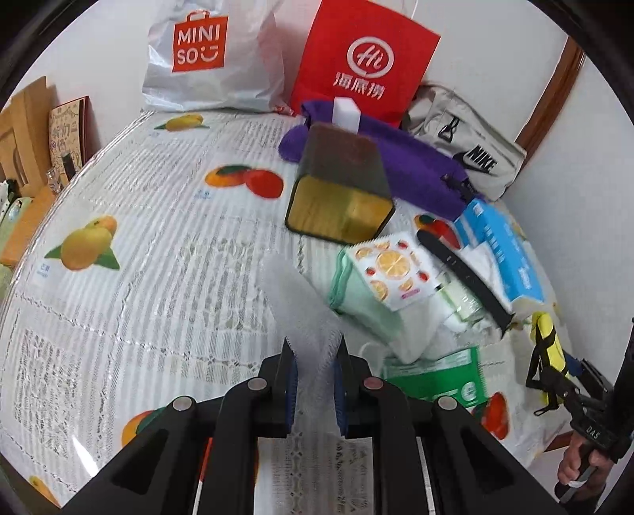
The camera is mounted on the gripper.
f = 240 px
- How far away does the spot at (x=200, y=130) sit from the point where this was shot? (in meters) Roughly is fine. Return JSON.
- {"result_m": 0.27}
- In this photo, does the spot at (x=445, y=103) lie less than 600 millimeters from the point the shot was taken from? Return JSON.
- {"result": true}
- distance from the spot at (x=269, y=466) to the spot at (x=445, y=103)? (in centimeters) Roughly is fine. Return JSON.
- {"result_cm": 60}
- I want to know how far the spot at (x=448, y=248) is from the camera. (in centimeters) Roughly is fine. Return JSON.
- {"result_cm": 20}
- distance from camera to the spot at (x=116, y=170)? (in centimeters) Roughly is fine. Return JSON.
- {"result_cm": 19}
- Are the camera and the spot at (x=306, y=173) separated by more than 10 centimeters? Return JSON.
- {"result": true}
